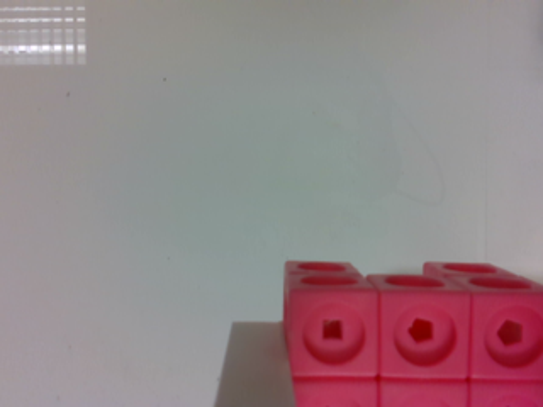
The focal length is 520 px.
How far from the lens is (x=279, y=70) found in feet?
1.025

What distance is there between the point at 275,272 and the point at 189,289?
5.4cm

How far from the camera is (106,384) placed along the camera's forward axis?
1.050 feet

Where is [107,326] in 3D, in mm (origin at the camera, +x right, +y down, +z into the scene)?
(-100, 76, 319)

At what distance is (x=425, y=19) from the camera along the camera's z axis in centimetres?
31.1

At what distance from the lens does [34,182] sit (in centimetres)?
31.5

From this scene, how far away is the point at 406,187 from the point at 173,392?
7.44 inches

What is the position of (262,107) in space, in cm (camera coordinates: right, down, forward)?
(-0.6, -5.7, 31.3)

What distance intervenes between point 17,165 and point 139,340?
12.8 cm

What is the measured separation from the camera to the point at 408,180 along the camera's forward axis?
1.034 feet

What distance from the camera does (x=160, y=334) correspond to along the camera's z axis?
1.046ft

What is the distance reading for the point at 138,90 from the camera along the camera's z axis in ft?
1.026

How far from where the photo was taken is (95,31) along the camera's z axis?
1.021 ft

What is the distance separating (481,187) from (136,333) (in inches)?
8.92

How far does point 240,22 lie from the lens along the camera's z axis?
31.1cm

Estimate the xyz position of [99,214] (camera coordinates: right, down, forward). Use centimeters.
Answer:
(-10.5, 0.7, 31.6)

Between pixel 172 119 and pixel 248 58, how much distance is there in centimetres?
5.9

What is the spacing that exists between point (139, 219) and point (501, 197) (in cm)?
21.9
